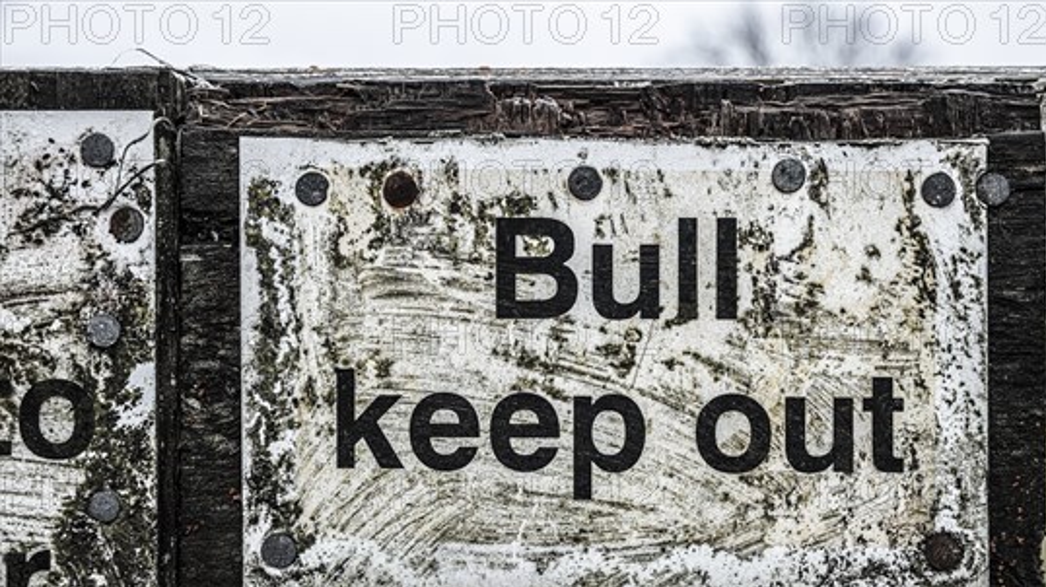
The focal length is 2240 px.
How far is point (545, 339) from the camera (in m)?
0.91
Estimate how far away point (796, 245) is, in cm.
90.5
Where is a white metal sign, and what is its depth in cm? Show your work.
Location: (613, 366)
Edge pixels: (245, 360), (980, 372)
Apparent size = sqrt((980 - 245)^2 + (372 - 360)^2) = 735 px
True size: about 29.7 cm
Distance = focal length * true size / apparent size = 2240 * 29.7 / 735 = 90.5 cm
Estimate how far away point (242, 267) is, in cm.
91.0
